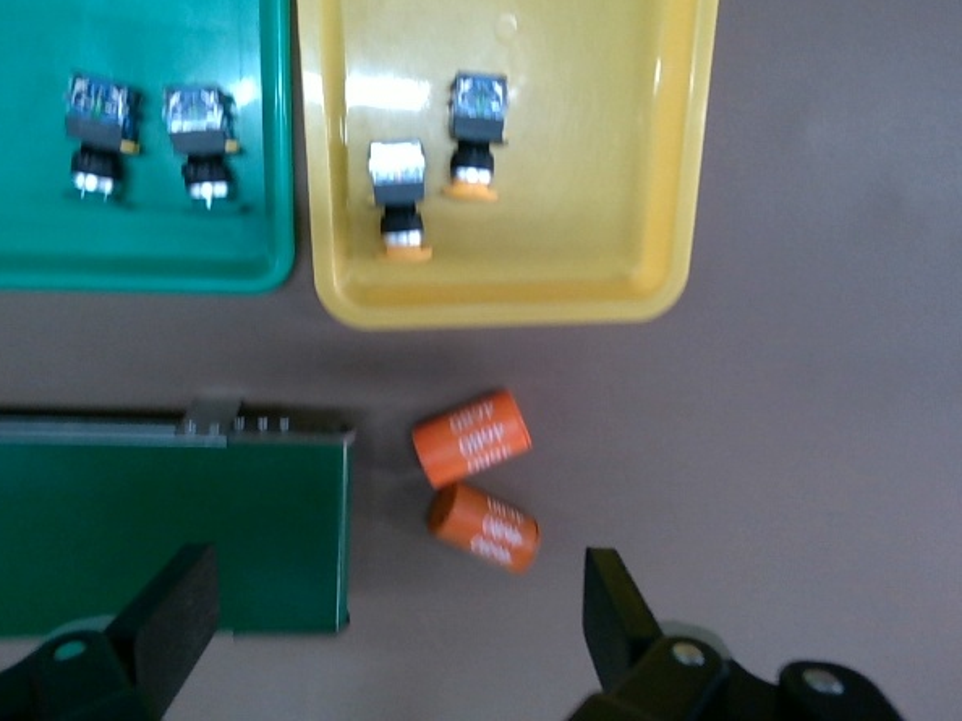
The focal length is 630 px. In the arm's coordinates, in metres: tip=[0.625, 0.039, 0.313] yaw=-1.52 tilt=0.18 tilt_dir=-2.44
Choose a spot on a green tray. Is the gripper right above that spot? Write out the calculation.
Green tray: pixel (149, 17)
Spot straight below the gripper: (383, 317)
Offset right in the picture ≈ -0.139 m
Offset up in the picture ≈ 0.194 m
Picture right, in the arm's axes = (cos(yaw), sin(yaw)) = (cos(-1.52), sin(-1.52)) = (0.051, -0.999)
Picture up, in the arm's axes = (-sin(yaw), cos(yaw)) = (0.999, 0.051)
Move = offset right × picture right + offset up × picture up = -0.139 × (0.051, -0.999) + 0.194 × (0.999, 0.051) = (0.187, 0.149) m
New position = tip + move = (0.625, 0.039) + (0.187, 0.149) = (0.812, 0.188) m
Distance to move = √(0.187² + 0.149²) = 0.239 m
Lined up (within 0.02 m)? 0.239 ≥ 0.02, so no
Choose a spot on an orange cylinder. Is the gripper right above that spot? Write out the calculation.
Orange cylinder: pixel (481, 433)
Spot straight below the gripper: (383, 317)
Offset right in the picture ≈ 0.069 m
Offset up in the picture ≈ -0.091 m
Picture right, in the arm's axes = (cos(yaw), sin(yaw)) = (cos(-1.52), sin(-1.52)) = (0.051, -0.999)
Picture up, in the arm's axes = (-sin(yaw), cos(yaw)) = (0.999, 0.051)
Move = offset right × picture right + offset up × picture up = 0.069 × (0.051, -0.999) + (-0.091) × (0.999, 0.051) = (-0.087, -0.074) m
New position = tip + move = (0.625, 0.039) + (-0.087, -0.074) = (0.538, -0.035) m
Distance to move = √((-0.087)² + (-0.074)²) = 0.114 m
Lined up (within 0.02 m)? 0.114 ≥ 0.02, so no
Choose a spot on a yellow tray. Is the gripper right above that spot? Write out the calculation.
Yellow tray: pixel (596, 31)
Spot straight below the gripper: (383, 317)
Offset right in the picture ≈ 0.150 m
Offset up in the picture ≈ 0.189 m
Picture right, in the arm's axes = (cos(yaw), sin(yaw)) = (cos(-1.52), sin(-1.52)) = (0.051, -0.999)
Picture up, in the arm's axes = (-sin(yaw), cos(yaw)) = (0.999, 0.051)
Move = offset right × picture right + offset up × picture up = 0.150 × (0.051, -0.999) + 0.189 × (0.999, 0.051) = (0.196, -0.140) m
New position = tip + move = (0.625, 0.039) + (0.196, -0.140) = (0.821, -0.101) m
Distance to move = √(0.196² + (-0.140)²) = 0.241 m
Lined up (within 0.02 m)? 0.241 ≥ 0.02, so no
